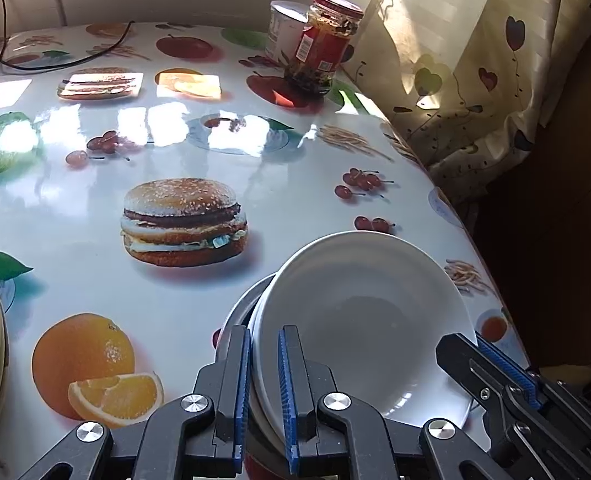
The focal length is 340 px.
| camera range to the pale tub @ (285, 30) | 15.9 inches |
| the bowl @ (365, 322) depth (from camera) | 6.5 inches |
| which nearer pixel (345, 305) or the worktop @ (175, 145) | pixel (345, 305) |
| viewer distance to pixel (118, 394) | 6.1 inches |
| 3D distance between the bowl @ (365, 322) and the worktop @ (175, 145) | 8.7 inches |
